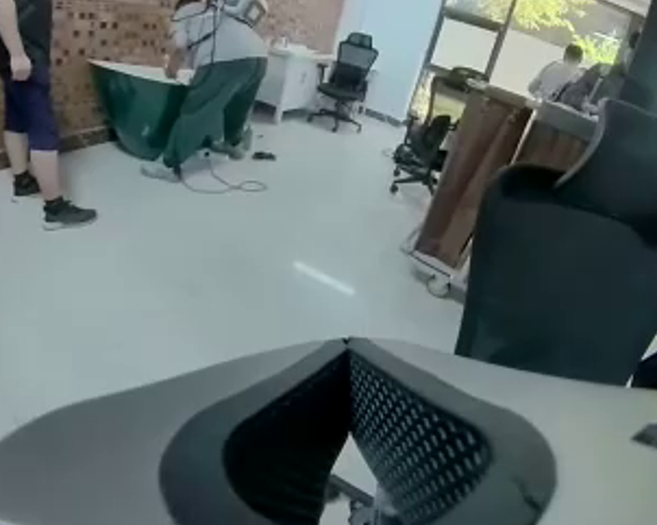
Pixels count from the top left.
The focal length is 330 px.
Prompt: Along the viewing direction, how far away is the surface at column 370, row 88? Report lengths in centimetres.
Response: It's 392.2 cm away.

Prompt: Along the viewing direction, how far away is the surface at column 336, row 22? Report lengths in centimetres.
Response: It's 362.4 cm away.

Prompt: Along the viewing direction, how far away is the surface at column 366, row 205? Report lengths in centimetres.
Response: It's 231.6 cm away.

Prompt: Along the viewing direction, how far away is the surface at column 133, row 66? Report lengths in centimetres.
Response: It's 191.3 cm away.

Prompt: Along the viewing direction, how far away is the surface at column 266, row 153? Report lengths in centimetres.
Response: It's 255.4 cm away.

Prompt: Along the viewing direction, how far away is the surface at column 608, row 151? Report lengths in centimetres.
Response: It's 31.3 cm away.

